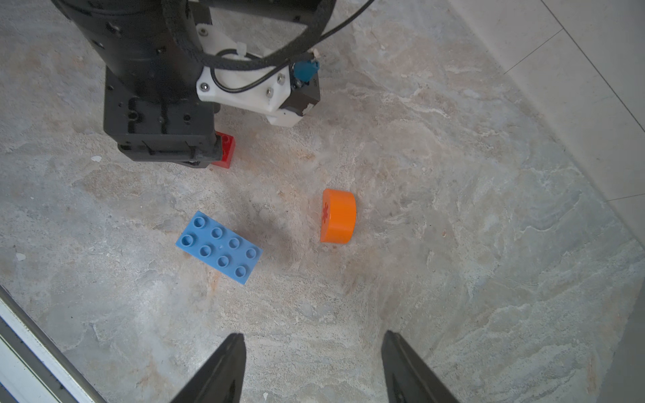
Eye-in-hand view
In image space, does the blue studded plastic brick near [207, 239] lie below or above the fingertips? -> In the shot, the blue studded plastic brick near [207, 239] is above the fingertips.
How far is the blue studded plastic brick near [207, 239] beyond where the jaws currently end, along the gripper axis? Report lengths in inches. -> Along the tool axis, the blue studded plastic brick near [207, 239] sits beyond the tool tip by 3.8 in.
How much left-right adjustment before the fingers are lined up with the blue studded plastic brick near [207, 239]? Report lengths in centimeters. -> The arm's lateral step to align the jaws with the blue studded plastic brick near [207, 239] is 9.0 cm to the left.
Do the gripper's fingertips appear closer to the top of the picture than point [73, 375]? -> Yes.
